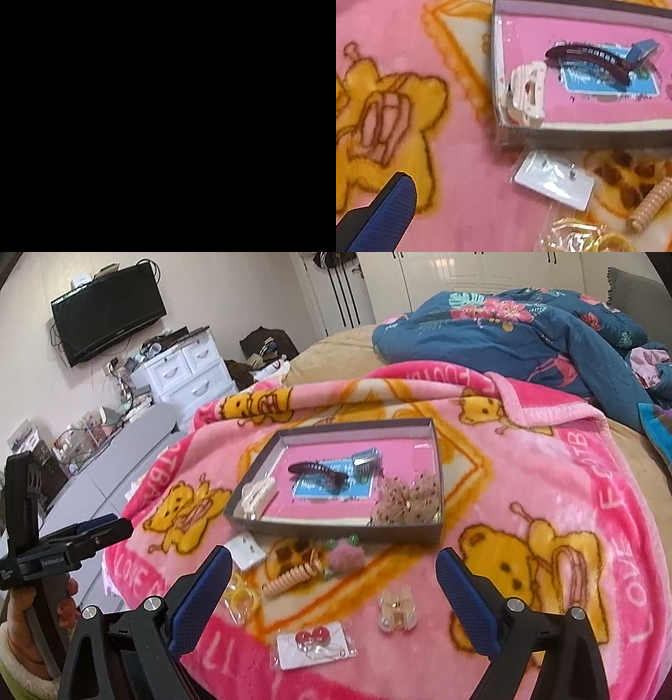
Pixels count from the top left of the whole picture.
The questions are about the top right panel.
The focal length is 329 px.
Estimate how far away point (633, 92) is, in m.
0.39
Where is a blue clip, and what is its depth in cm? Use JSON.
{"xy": [641, 52], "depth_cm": 39.6}
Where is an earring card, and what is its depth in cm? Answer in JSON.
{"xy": [554, 178], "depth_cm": 27.6}
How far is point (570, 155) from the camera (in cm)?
31.1
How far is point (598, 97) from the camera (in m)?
0.37
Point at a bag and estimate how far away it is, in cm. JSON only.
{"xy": [591, 246], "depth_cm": 23.8}
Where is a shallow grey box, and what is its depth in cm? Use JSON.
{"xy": [620, 137], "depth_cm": 30.3}
